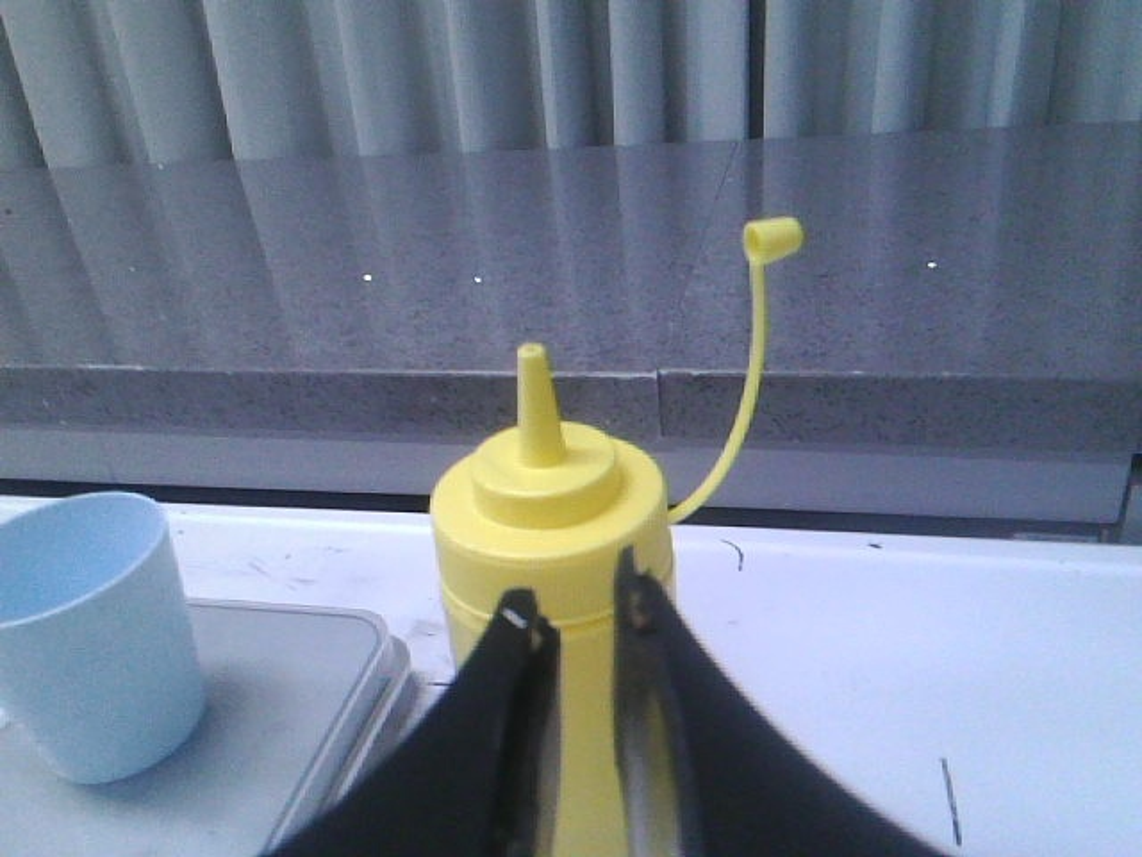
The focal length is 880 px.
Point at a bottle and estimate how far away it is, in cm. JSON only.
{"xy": [541, 509], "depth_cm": 21.7}
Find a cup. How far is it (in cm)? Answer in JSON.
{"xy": [100, 677], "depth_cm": 29.3}
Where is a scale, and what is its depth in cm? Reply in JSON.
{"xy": [311, 695], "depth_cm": 34.8}
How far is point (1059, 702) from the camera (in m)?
0.356
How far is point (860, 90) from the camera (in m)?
0.966
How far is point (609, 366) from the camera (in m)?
0.462
